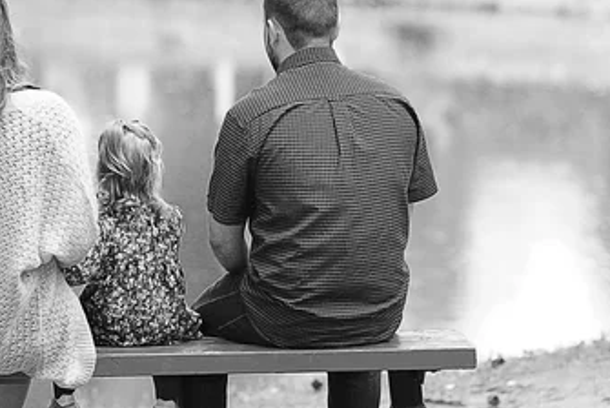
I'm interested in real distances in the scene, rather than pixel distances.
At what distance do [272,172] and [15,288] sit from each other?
0.77m

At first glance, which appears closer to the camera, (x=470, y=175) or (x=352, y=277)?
(x=352, y=277)

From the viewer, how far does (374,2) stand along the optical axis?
6101 cm

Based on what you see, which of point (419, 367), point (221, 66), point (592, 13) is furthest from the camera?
point (592, 13)

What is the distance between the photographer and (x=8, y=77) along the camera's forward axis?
315 inches

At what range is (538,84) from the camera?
149ft

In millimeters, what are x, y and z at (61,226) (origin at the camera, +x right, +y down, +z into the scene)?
(-556, 52, 7983)

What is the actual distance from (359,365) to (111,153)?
84 cm

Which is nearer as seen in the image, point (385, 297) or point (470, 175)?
point (385, 297)

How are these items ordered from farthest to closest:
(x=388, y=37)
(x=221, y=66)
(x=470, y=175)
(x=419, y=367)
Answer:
(x=388, y=37) > (x=221, y=66) > (x=470, y=175) > (x=419, y=367)

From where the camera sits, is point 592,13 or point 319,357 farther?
point 592,13

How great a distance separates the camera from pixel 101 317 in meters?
8.60

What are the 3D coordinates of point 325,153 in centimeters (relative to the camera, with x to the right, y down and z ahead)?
(5, -12, 839)

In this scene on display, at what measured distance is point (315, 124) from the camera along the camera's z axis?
27.6 ft

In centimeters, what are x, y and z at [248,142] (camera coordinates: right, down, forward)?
(-13, -15, 837)

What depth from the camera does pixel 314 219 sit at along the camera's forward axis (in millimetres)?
8368

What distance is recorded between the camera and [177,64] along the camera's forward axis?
44107 mm

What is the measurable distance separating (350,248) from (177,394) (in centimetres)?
80

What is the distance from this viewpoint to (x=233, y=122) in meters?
8.40

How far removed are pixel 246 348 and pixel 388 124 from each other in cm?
64

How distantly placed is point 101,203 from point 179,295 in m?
0.30

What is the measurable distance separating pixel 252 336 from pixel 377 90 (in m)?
0.68

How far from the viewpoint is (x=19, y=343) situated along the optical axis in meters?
8.01
